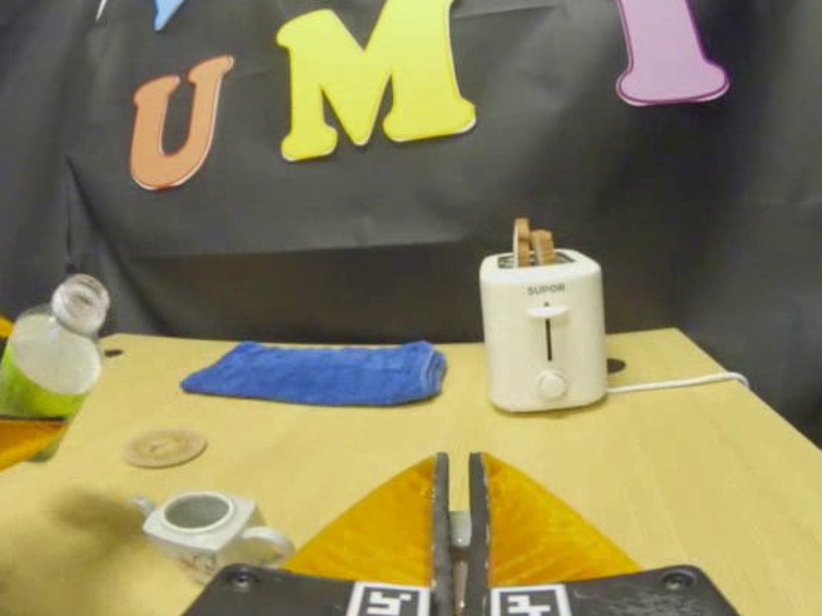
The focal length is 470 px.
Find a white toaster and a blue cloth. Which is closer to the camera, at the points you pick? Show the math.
White toaster: pixel (545, 331), depth ≈ 44.6 cm
Blue cloth: pixel (301, 376), depth ≈ 56.8 cm
Compare the depths: 44.6 < 56.8
Closer: white toaster
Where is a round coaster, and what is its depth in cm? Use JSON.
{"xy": [169, 447], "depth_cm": 36.8}
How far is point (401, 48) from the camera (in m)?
0.700
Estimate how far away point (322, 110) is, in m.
0.749
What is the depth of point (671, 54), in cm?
54.8
